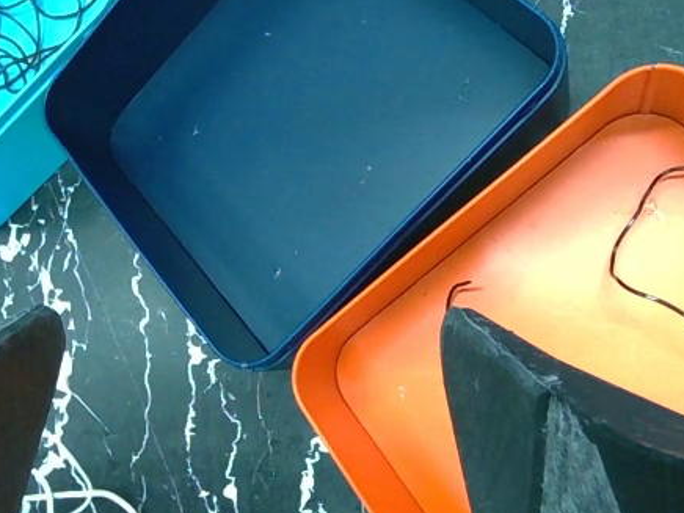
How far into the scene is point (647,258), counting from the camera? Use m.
0.283
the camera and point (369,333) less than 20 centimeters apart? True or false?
false
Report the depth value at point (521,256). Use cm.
29.8
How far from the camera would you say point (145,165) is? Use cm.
36.7
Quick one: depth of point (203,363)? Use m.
0.343
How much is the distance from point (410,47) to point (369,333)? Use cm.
13.7
